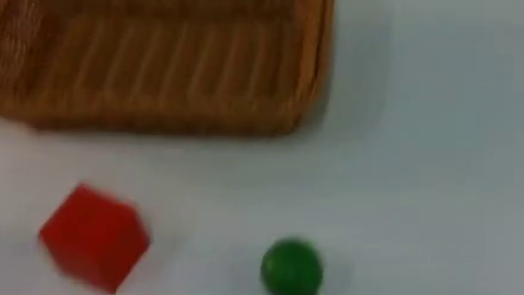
Operator: Tell me how far it is between the basket at (161, 113) and the green ball at (292, 268). I need it in millimeters.
Robot: 162
Operator: Estimate how far from the lens the red cube is. I need it in millimeters.
Robot: 488
Operator: Check whether the width of the red cube is under 38 millimetres. (yes/no)
Robot: No.
Operator: From where this photo was taken, how far away is the green ball, in millimeters?
Robot: 486
